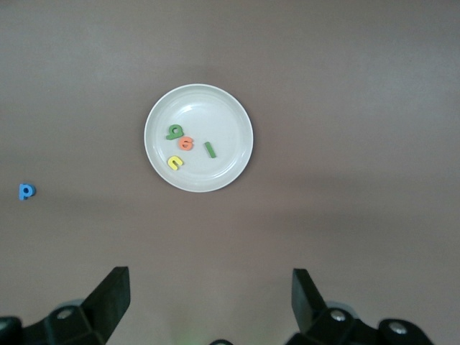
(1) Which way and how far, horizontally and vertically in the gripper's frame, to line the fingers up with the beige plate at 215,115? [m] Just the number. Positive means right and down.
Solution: -0.015, -0.126
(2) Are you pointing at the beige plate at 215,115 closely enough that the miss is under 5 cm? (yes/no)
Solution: no
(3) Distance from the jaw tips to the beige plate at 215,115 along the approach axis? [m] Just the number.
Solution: 0.373
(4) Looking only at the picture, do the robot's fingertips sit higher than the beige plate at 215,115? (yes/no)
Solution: no
